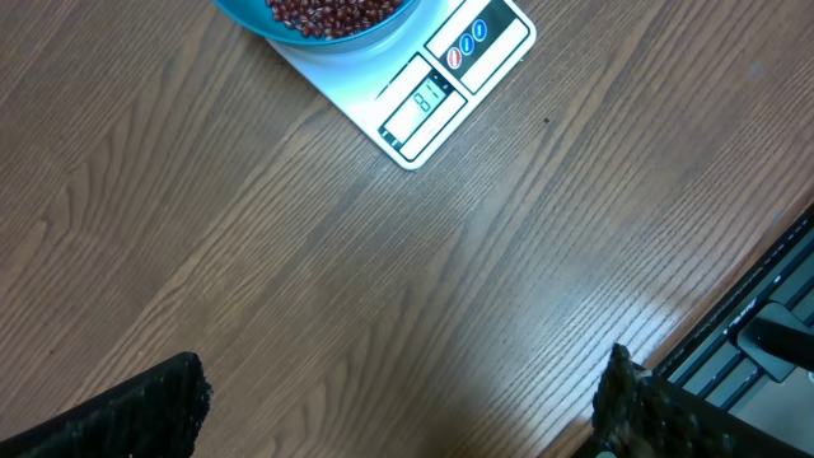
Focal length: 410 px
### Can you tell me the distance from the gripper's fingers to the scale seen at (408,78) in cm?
Something like 27.8 cm.

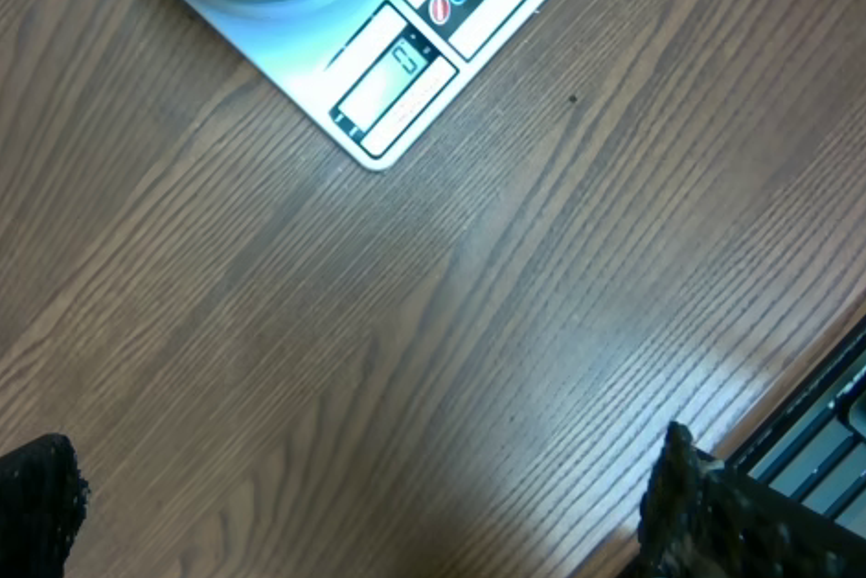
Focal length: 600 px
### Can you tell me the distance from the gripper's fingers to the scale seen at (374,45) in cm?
Something like 27.5 cm.

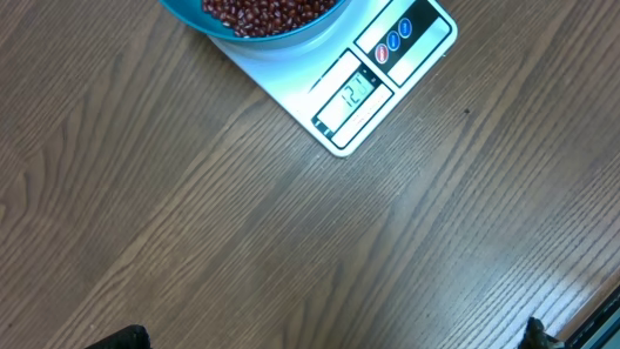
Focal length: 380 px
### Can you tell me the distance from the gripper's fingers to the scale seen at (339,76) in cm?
Something like 27.6 cm.

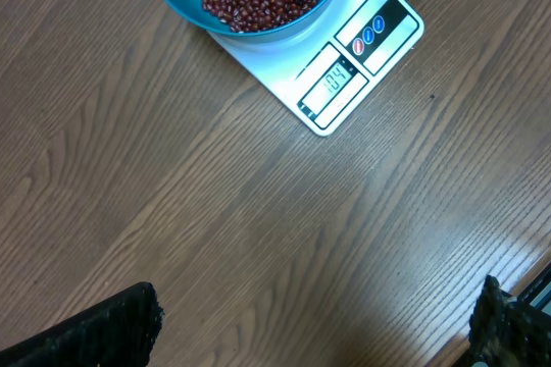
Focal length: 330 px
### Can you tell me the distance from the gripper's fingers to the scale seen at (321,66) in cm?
Something like 27.6 cm.

